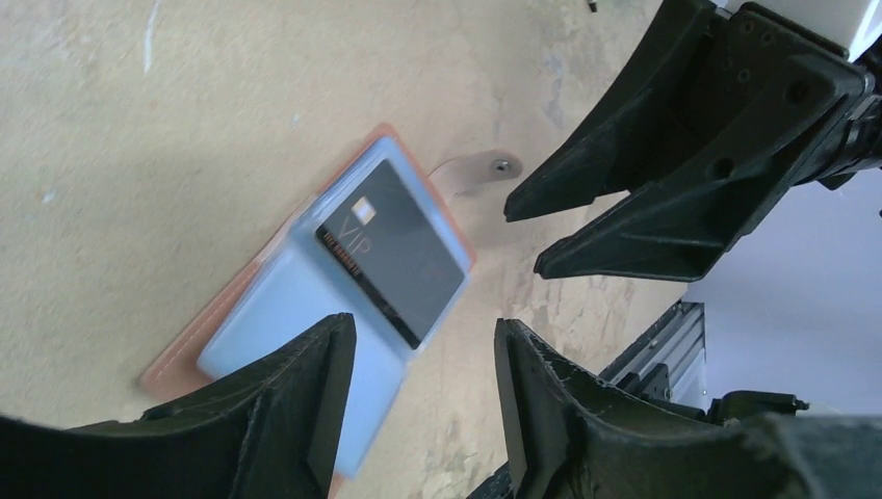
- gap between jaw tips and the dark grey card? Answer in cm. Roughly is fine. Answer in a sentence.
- Measured at the fingertips, my distance to the dark grey card is 8 cm.
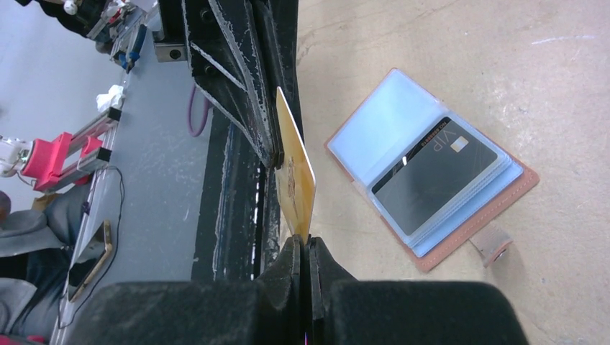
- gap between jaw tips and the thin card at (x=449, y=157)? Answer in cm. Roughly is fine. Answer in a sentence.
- Measured at the fingertips, my distance to the thin card at (x=449, y=157) is 15 cm.
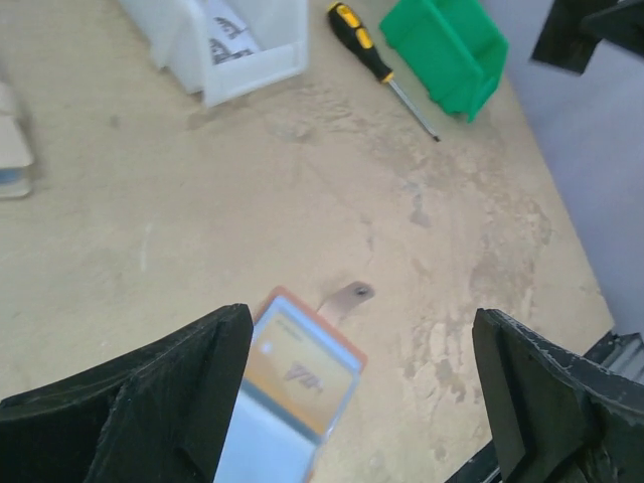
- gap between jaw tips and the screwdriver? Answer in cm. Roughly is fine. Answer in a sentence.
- Measured at the fingertips, my distance to the screwdriver is 43 cm.
